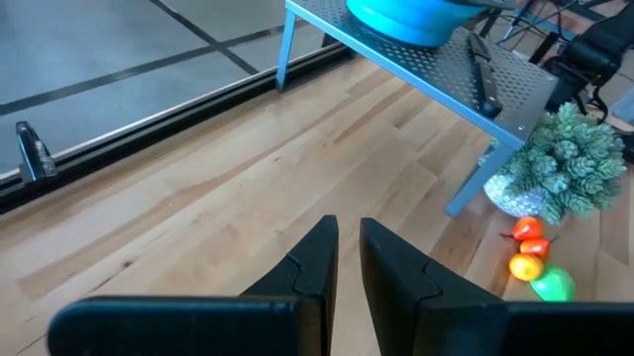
Which one is more in the foreground, pixel x=77, y=54 or pixel x=376, y=36?
Options: pixel x=376, y=36 | pixel x=77, y=54
pixel x=376, y=36

distance camera pixel x=283, y=153
Options: 0.775 m | 0.419 m
0.419 m

How far back from the lens is pixel x=41, y=323?
Options: 0.117 m | 0.504 m | 0.243 m
0.243 m

Given pixel x=116, y=220 and pixel x=155, y=61, return the one farther from the camera.
Options: pixel x=155, y=61 | pixel x=116, y=220
pixel x=155, y=61

Give me the direct distance from pixel x=77, y=54 to pixel x=41, y=323.
Options: 1.987 m | 0.988 m | 1.401 m | 2.819 m
1.987 m

How far does the camera sit from pixel x=173, y=238?
Options: 0.311 m | 0.068 m | 0.145 m | 0.665 m
0.311 m

How distant is pixel x=376, y=36 from pixel x=173, y=238?
Options: 0.887 m | 0.535 m | 1.470 m | 0.323 m
0.323 m

